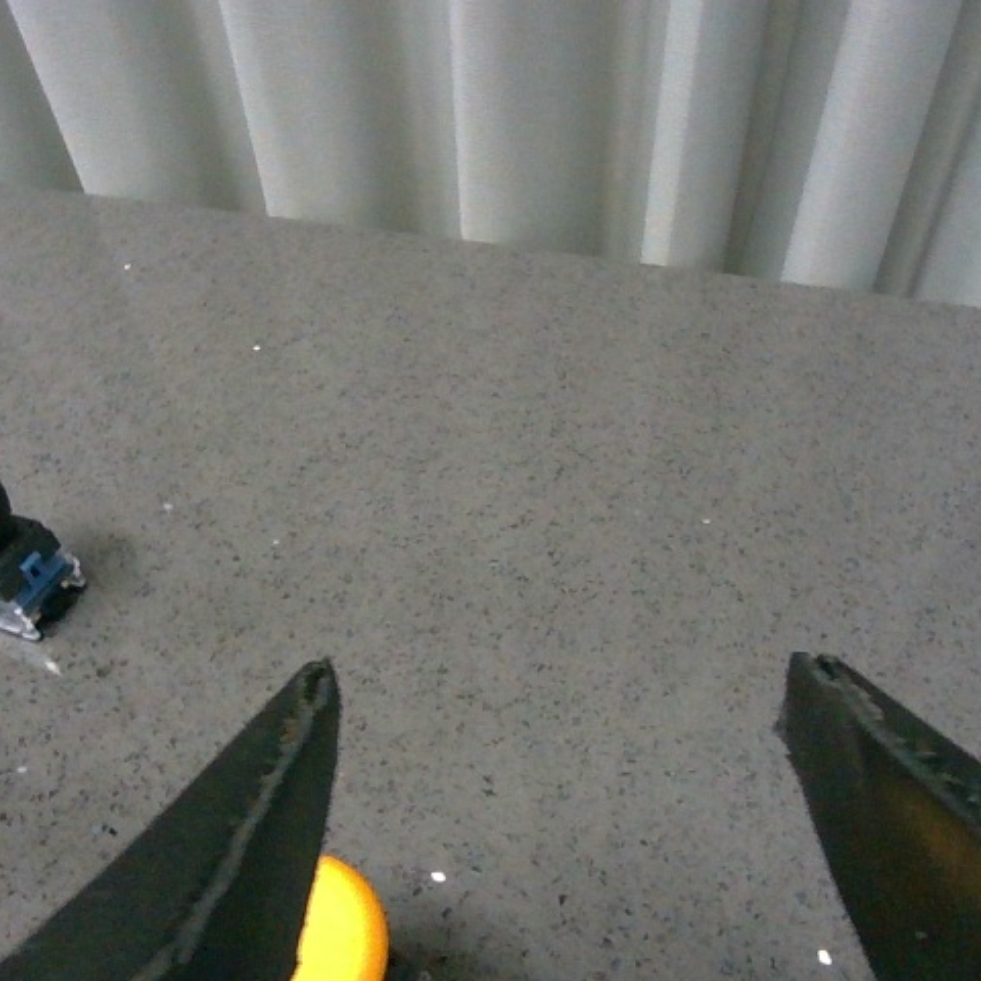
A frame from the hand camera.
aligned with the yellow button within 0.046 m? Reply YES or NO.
NO
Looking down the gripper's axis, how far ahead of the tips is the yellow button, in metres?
In the gripper's forward direction, the gap from the tips to the yellow button measures 0.019 m.
